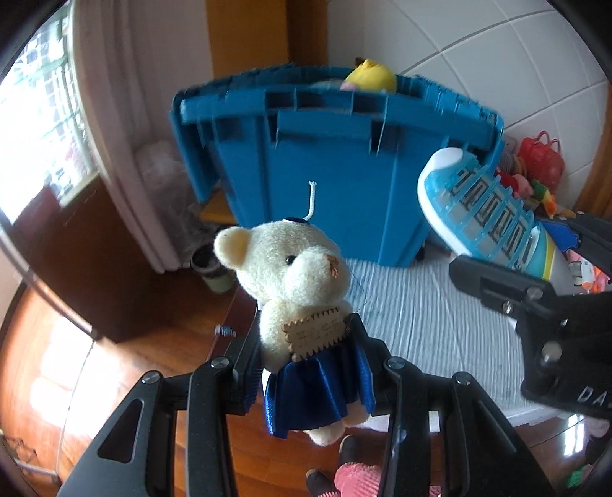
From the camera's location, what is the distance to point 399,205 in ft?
0.958

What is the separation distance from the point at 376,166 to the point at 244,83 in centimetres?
30.1

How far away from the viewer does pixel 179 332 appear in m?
1.078

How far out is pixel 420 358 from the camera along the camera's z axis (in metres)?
0.295

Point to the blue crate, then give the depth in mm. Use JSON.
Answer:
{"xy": [329, 168], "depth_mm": 277}

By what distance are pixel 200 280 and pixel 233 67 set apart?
3.682 ft

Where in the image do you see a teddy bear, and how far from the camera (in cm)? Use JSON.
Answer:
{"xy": [302, 294], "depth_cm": 8.7}

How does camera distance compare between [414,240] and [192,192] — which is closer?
[414,240]

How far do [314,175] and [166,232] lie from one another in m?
1.193

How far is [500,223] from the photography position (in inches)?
3.48

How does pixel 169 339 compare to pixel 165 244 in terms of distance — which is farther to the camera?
pixel 165 244

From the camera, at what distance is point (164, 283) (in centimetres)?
127.3

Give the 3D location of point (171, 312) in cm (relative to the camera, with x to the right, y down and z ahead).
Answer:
(-76.4, 30.8, 115.5)

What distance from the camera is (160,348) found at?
101.1 cm

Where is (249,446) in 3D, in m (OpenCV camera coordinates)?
(-0.231, 0.782, 0.721)

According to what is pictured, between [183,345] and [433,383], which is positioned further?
[183,345]

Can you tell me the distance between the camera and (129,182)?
84.9cm

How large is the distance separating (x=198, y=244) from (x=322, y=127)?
3.974 feet

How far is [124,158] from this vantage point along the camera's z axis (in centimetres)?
77.7
